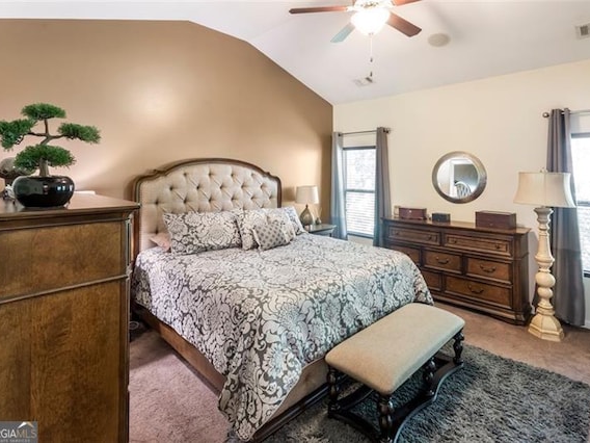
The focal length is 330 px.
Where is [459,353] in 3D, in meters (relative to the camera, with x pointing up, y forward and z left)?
(-0.98, 2.43, -1.23)

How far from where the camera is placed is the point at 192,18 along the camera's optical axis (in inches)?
135

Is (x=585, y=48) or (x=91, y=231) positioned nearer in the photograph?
(x=91, y=231)

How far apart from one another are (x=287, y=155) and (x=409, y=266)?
2473 mm

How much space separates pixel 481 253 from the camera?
11.2 feet

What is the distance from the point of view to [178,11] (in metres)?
3.19

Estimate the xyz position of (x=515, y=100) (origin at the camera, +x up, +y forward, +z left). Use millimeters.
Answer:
(1296, 3467, -2367)

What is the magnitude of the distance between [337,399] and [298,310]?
62cm

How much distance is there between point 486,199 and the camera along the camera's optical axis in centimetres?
376

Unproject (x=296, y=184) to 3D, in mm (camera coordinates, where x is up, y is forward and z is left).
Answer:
(533, 4783, -30)

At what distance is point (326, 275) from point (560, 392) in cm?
176

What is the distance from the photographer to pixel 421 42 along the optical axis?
3.36 meters

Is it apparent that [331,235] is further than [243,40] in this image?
Yes

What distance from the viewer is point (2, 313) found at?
1.12m

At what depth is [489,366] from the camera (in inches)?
98.6

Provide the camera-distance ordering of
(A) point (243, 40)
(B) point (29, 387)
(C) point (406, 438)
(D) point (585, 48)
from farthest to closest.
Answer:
(A) point (243, 40)
(D) point (585, 48)
(C) point (406, 438)
(B) point (29, 387)

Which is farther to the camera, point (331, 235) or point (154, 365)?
point (331, 235)

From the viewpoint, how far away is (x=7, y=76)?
2.61 metres

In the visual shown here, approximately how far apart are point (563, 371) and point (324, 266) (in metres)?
1.97

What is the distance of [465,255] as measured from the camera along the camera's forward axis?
3.54 metres

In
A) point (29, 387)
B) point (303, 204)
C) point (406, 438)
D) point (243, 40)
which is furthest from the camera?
point (303, 204)

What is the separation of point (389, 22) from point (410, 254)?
2.57 m

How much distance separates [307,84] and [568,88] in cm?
302
